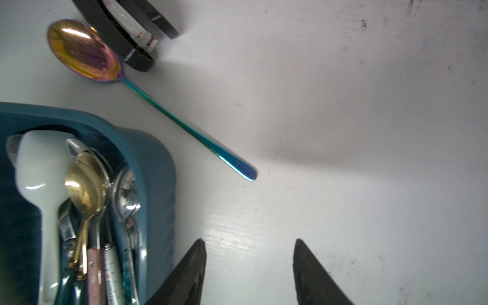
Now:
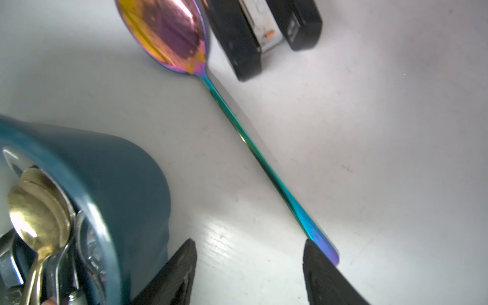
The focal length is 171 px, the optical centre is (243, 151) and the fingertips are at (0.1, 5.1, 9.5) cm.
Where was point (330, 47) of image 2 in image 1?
[196, 28]
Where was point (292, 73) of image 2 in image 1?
[177, 54]
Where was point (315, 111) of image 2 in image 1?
[202, 73]
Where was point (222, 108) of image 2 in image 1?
[141, 96]
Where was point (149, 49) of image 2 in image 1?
[81, 73]
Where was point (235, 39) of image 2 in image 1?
[117, 45]
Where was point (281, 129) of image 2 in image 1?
[183, 94]
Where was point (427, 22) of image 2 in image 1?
out of view
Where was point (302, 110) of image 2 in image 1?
[193, 75]
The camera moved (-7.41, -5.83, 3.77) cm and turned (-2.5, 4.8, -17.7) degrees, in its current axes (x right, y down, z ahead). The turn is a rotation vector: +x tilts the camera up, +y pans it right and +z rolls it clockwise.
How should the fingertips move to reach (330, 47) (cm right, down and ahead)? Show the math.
In image 1: (196, 28)
Lens distortion: small
Corrected for the turn = (196, 28) rotated by (2.5, -4.8, 17.7) degrees = (222, 3)
Shift in x = 222 - 330 = -108 px
Pixels from centre = 222 - 243 = -21 px
Depth = (focal length * move right - pixels from centre * move ahead) / shift = (171 * (-7.41) - (-21) * 3.77) / (-108) = (-1267.11 - (-79.17)) / (-108) = -1187.94 / (-108) = 11.0 cm
Right of the camera ~ 5.6 cm
Down from the camera ~ -6.3 cm
Offset = (right, down, depth) - fingertips = (5.6, -6.3, 11.0) - (0.1, 5.1, 9.5) = (5.5, -11.4, 1.5) cm
Is that point where the fingertips would close? no
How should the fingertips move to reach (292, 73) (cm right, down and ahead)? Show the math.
In image 1: (177, 54)
Lens distortion: small
Corrected for the turn = (177, 54) rotated by (2.5, -4.8, 17.7) degrees = (194, 22)
Shift in x = 194 - 292 = -98 px
Pixels from centre = 194 - 243 = -49 px
Depth = (focal length * move right - pixels from centre * move ahead) / shift = (171 * (-7.41) - (-49) * 3.77) / (-98) = (-1267.11 - (-184.73)) / (-98) = -1082.38 / (-98) = 11.0 cm
Right of the camera ~ 3.2 cm
Down from the camera ~ -4.7 cm
Offset = (right, down, depth) - fingertips = (3.2, -4.7, 11.0) - (0.1, 5.1, 9.5) = (3.1, -9.8, 1.5) cm
Is that point where the fingertips would close? no
